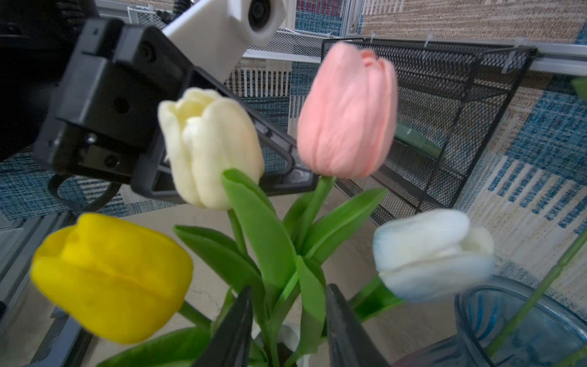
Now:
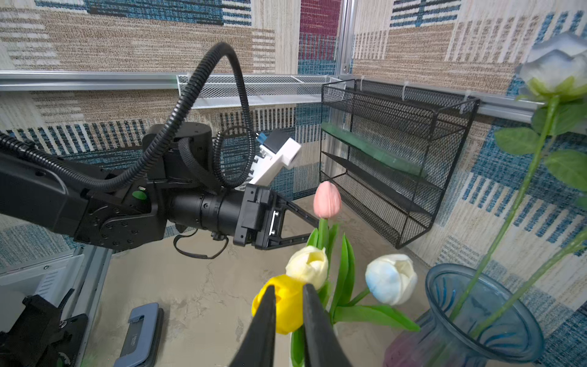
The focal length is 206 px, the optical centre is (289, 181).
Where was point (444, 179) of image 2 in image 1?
[466, 163]
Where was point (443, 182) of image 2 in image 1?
[465, 168]
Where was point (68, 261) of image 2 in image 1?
[2, 234]
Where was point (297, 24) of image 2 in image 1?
out of view
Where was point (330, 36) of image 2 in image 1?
out of view
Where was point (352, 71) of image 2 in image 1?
[360, 31]
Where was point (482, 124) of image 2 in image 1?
[531, 89]
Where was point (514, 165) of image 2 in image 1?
[570, 146]
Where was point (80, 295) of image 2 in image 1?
[4, 279]
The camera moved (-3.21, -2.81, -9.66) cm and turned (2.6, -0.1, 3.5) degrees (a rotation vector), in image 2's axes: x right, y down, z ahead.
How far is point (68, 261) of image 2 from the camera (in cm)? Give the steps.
Same point in image 1: (2, 234)
Lens distortion: small
With the camera's turn undone = (2, 234) rotated by (-2.6, 0.1, -3.5) degrees = (3, 262)
Shift in x = 3 − 68 = -65 px
Pixels from centre = 3 − 289 = -286 px
Depth = (focal length × move right − pixels from centre × move ahead) / shift = (206 × (-3.21) − (-286) × (-9.66)) / (-65) = (-661.26 − 2762.76) / (-65) = -3424.02 / (-65) = 52.7 cm
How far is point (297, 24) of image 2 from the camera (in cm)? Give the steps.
Same point in image 1: out of view, so can't triangulate
Depth ≈ 57.7 cm
